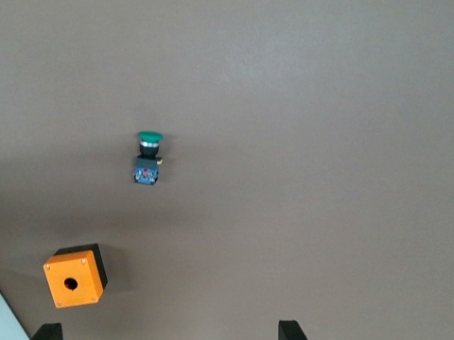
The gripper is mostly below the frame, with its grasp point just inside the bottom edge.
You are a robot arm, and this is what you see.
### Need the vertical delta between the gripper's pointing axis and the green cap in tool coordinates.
4.0 inches up

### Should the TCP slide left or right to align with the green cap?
Left

